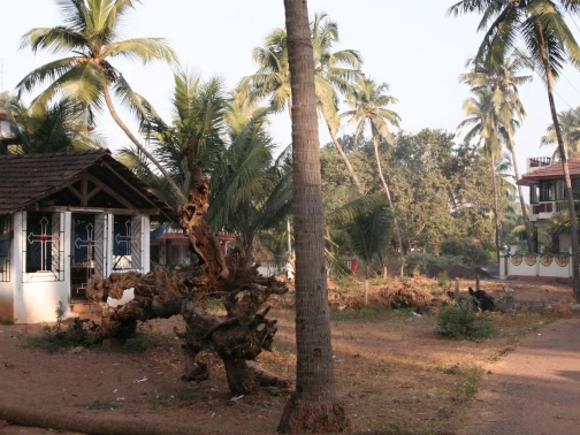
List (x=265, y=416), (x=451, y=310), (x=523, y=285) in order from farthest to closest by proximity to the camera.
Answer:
(x=523, y=285)
(x=451, y=310)
(x=265, y=416)

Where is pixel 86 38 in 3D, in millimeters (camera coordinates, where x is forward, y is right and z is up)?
(21536, -5984, 5277)

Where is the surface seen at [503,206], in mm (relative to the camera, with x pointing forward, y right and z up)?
(59502, 17572, 902)

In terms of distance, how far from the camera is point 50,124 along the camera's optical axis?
834 inches

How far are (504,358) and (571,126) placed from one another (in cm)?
5894

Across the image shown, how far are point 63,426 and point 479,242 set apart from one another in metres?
45.6

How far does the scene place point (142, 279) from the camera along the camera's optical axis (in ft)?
38.5

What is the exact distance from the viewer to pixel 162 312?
11.0 metres

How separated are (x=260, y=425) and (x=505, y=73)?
44.4 meters

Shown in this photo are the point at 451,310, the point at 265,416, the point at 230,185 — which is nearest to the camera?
the point at 265,416

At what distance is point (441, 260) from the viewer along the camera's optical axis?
4409 centimetres

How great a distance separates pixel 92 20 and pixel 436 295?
43.9ft

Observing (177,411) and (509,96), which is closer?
(177,411)

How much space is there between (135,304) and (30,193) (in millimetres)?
4908

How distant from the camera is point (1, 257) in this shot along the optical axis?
15.7 m

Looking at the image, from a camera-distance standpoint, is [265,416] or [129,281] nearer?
[265,416]

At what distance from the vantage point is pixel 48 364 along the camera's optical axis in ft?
37.1

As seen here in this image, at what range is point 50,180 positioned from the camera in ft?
51.2

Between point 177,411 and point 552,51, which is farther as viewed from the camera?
point 552,51

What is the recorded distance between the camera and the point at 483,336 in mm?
14974

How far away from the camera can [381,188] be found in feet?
162

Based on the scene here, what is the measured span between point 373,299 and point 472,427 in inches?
549

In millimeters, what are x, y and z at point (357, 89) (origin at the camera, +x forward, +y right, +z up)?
(38654, 3591, 6840)
